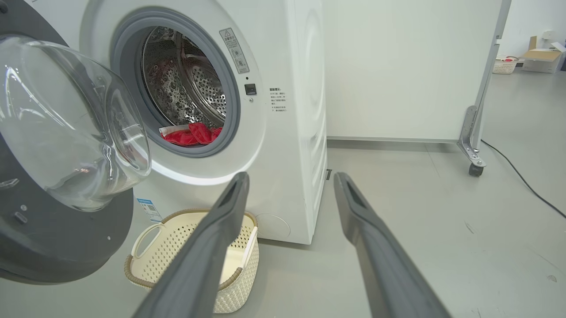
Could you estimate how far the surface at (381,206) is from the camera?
The surface at (381,206) sits about 70.8 cm away.
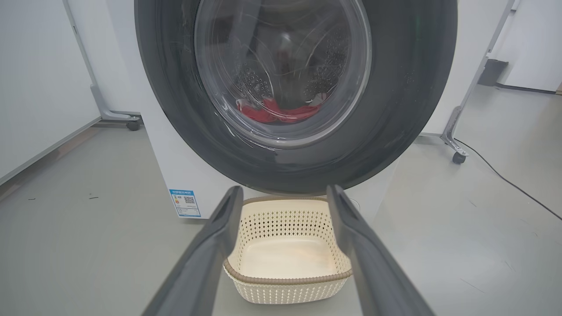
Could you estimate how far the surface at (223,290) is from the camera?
The surface at (223,290) sits about 45.5 cm away.
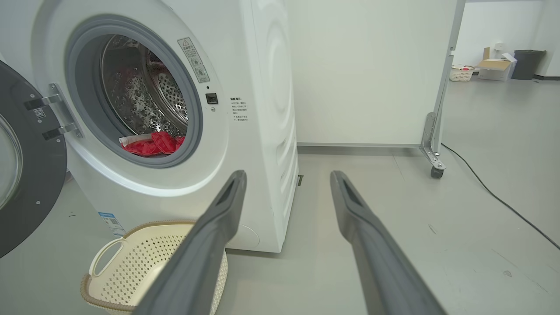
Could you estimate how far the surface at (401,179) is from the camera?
The surface at (401,179) sits about 83.7 cm away.
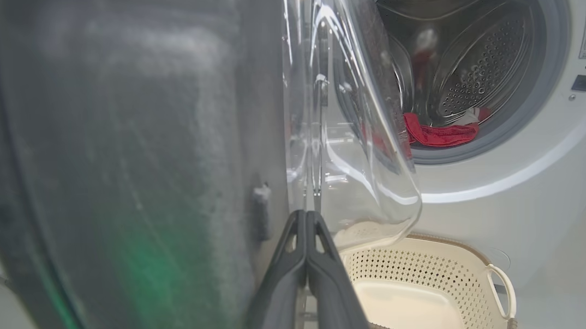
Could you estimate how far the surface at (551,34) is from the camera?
The surface at (551,34) sits about 33.0 cm away.
